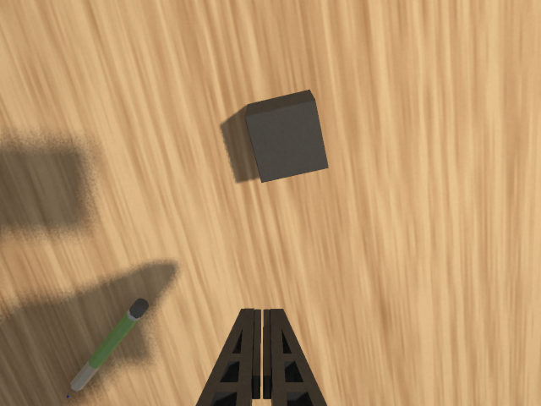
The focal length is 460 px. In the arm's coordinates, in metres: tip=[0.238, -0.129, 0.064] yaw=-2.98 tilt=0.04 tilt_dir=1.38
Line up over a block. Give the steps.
Block: pixel (286, 135)
Going straight down, the gripper lands at: (265, 188)
Gap right in the picture: about 0.009 m
Gap up in the picture: about 0.038 m
Picture right, in the arm's axes = (cos(yaw), sin(yaw)) = (cos(-2.98), sin(-2.98)) = (-0.987, -0.161)
Picture up, in the arm's axes = (-sin(yaw), cos(yaw)) = (0.161, -0.987)
Move = gap right * picture right + gap up * picture up = 0.009 * (-0.987, -0.161) + 0.038 * (0.161, -0.987) = (-0.003, -0.039) m
Goal = tip + move = (0.238, -0.129) + (-0.003, -0.039) = (0.235, -0.168) m
Length of the move = sqrt((-0.003)^2 + (-0.039)^2) = 0.039 m
Lined up before the move (within 0.02 m)? 0.039 >= 0.02, so no
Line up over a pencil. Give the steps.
Pencil: pixel (108, 345)
Going straight down, the gripper lands at: (265, 188)
Gap right in the picture: about -0.097 m
Gap up in the picture: about -0.103 m
Picture right, in the arm's axes = (cos(yaw), sin(yaw)) = (cos(-2.98), sin(-2.98)) = (-0.987, -0.161)
Picture up, in the arm's axes = (-sin(yaw), cos(yaw)) = (0.161, -0.987)
Move = gap right * picture right + gap up * picture up = -0.097 * (-0.987, -0.161) + (-0.103) * (0.161, -0.987) = (0.079, 0.117) m
Goal = tip + move = (0.238, -0.129) + (0.079, 0.117) = (0.317, -0.012) m
Length of the move = sqrt(0.079^2 + 0.117^2) = 0.141 m
Lined up before the move (within 0.02 m)? 0.141 >= 0.02, so no
